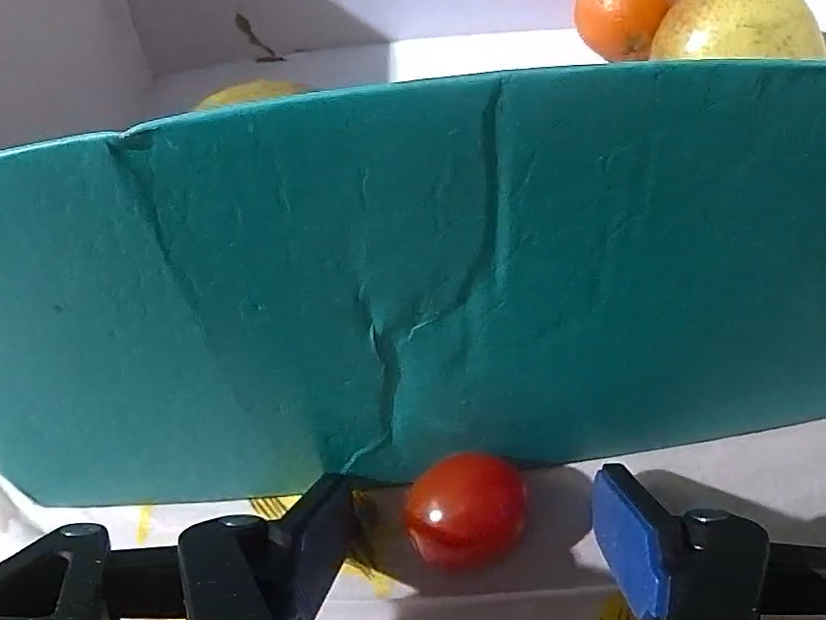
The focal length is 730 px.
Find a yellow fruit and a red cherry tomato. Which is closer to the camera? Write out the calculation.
Yellow fruit: at (739, 13), depth ≈ 21.4 cm
Red cherry tomato: at (465, 515), depth ≈ 14.4 cm
Compare the depths: 14.4 < 21.4
Answer: red cherry tomato
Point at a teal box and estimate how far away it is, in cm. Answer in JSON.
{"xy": [513, 244], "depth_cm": 10.7}
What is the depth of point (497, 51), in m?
0.286
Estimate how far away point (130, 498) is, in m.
0.162
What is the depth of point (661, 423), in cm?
15.9
